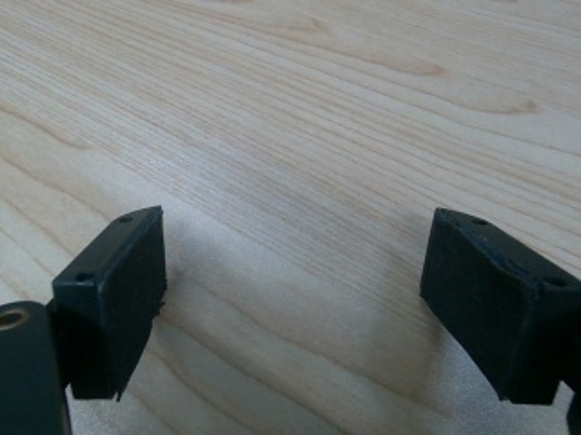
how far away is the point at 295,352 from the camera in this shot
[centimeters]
~9.9 centimeters
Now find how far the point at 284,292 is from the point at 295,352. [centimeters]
~1.6 centimeters
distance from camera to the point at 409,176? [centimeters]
~12.7 centimeters
